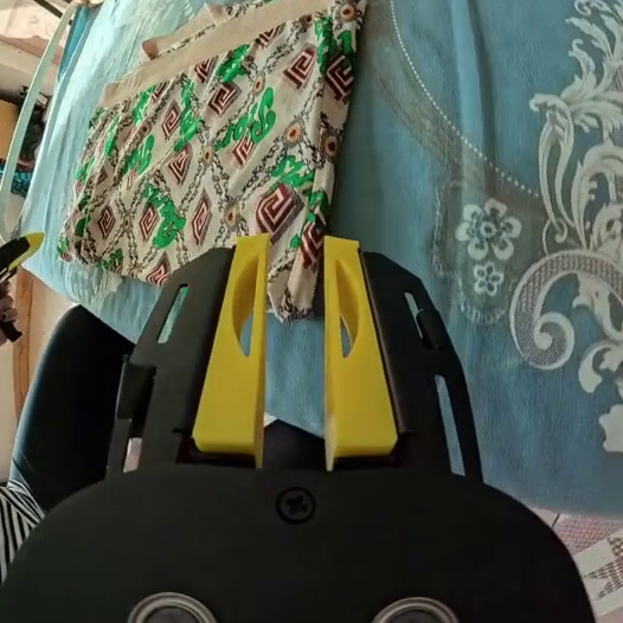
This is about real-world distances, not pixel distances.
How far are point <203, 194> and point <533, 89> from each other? 0.298 m
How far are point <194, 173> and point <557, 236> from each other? 0.327 m
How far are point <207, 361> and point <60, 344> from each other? 0.532 m
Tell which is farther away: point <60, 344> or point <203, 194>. The farther one is point <60, 344>.
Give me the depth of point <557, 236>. It's about 0.158 m away.
